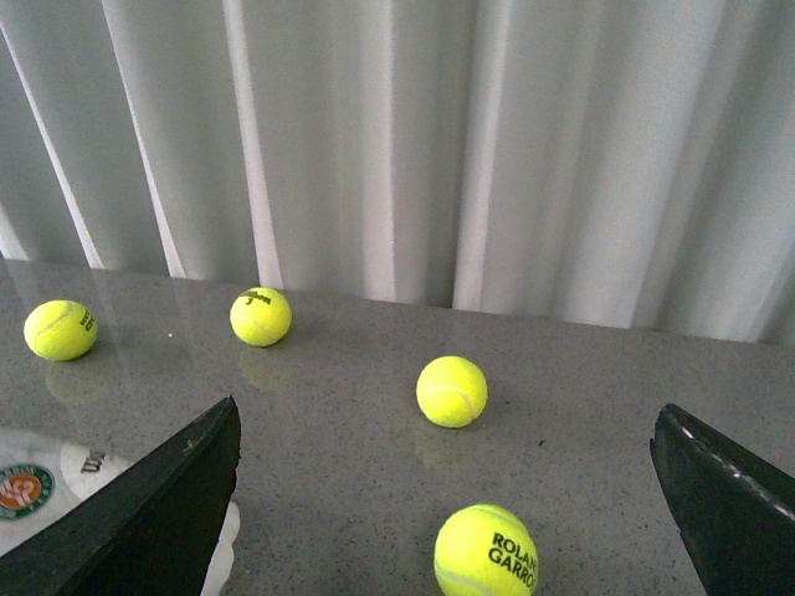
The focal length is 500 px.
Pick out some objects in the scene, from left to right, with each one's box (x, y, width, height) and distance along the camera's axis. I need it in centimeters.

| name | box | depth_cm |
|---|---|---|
| yellow tennis ball | [24, 300, 74, 61] | 52.3 |
| yellow tennis ball | [230, 287, 62, 59] | 55.0 |
| yellow tennis ball | [416, 355, 71, 73] | 45.1 |
| yellow tennis ball | [435, 504, 104, 92] | 29.4 |

